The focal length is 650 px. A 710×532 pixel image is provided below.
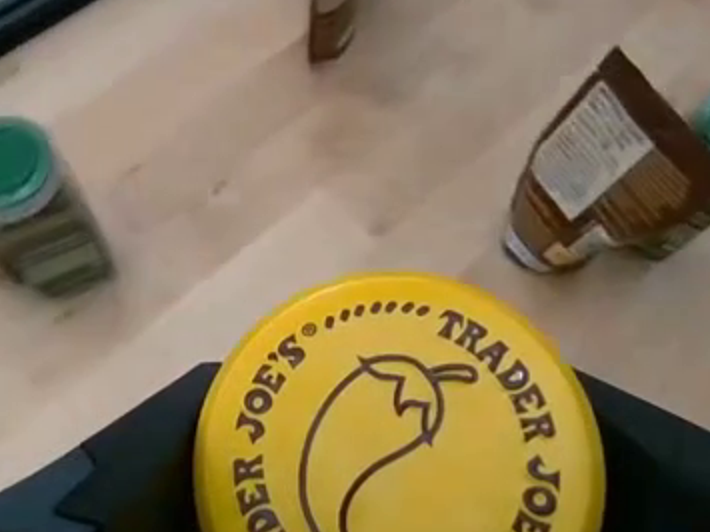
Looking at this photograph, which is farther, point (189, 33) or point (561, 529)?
point (189, 33)

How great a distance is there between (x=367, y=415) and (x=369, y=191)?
1.062 ft

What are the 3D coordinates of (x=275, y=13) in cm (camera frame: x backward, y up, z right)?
(-43.9, 17.1, -5.5)

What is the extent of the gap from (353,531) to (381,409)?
14 millimetres

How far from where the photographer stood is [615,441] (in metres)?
0.08

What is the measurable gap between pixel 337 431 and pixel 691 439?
4.1cm

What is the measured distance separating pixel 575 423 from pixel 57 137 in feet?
1.25

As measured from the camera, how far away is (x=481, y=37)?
1.483 feet

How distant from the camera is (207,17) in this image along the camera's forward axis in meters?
0.43

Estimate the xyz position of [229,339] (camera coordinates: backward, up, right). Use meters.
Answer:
(-0.349, -0.040, -0.069)

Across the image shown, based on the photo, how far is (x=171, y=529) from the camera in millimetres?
76

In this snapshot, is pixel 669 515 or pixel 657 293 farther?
pixel 657 293

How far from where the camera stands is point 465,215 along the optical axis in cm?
39.6

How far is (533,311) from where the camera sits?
0.38 m

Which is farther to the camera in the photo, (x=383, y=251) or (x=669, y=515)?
(x=383, y=251)

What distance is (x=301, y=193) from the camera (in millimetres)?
388

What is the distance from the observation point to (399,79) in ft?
1.41
